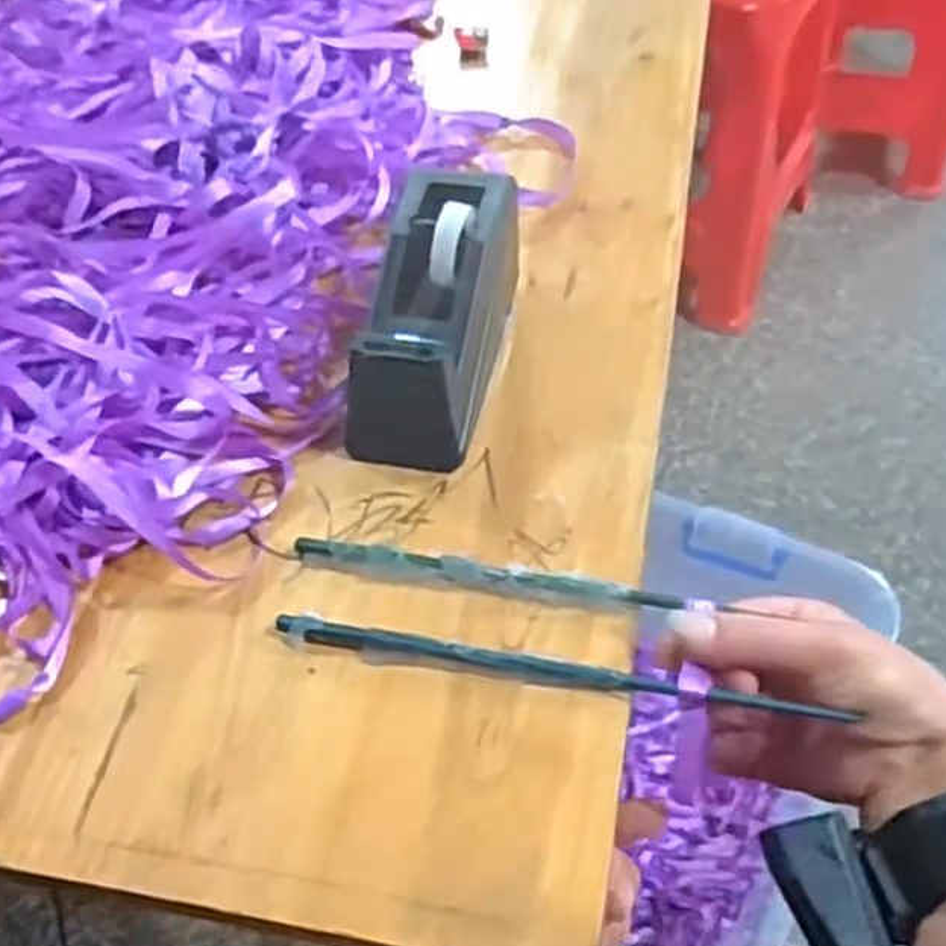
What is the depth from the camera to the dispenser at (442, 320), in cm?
51.5
